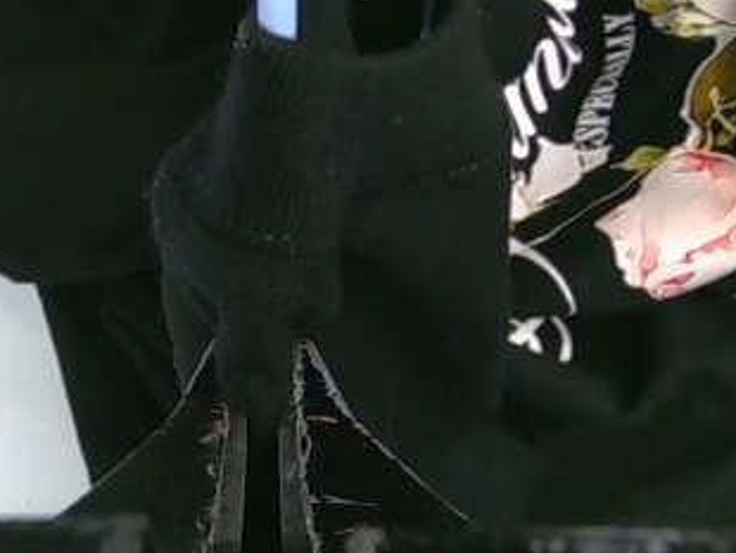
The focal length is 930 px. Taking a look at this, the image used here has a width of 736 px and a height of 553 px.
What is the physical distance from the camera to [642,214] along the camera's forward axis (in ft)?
0.86

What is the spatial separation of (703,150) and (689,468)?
0.291 ft

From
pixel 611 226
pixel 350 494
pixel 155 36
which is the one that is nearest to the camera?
pixel 350 494

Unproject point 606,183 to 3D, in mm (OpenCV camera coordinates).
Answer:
(68, -27, 275)

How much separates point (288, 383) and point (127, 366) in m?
0.18

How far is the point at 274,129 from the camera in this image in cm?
10.3

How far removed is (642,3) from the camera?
284mm

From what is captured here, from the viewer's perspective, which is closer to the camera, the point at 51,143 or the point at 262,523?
the point at 262,523

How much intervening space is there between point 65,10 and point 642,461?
9.45 inches

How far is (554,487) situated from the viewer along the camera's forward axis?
10.86 inches

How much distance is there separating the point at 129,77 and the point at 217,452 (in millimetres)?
228

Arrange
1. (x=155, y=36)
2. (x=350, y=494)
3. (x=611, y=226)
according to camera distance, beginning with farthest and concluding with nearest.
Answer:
1. (x=155, y=36)
2. (x=611, y=226)
3. (x=350, y=494)

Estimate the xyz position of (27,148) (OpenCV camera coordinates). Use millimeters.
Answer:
(-109, -41, 288)

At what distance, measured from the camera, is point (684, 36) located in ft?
0.90

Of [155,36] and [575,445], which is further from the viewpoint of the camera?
[155,36]

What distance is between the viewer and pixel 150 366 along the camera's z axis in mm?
273

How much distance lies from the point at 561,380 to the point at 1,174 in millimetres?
181

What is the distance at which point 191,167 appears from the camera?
0.11 m

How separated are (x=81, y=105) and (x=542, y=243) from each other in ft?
0.50

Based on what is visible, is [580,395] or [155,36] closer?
[580,395]

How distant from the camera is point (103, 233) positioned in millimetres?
270

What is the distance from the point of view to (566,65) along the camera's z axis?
0.29 metres

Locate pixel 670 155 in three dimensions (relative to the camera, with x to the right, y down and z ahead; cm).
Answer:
(8.3, -3.4, 26.5)
